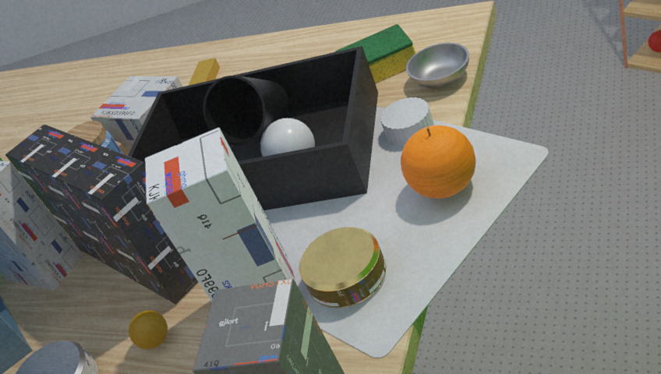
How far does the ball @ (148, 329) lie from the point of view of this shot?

around 757 mm

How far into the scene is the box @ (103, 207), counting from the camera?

around 730 mm

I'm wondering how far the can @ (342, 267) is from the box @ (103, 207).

around 243 mm

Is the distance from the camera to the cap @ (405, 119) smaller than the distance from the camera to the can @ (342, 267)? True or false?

false

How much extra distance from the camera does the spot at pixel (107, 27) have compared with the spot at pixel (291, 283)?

around 3275 mm

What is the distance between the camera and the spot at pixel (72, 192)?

around 770 mm

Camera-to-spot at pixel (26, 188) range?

around 866 mm

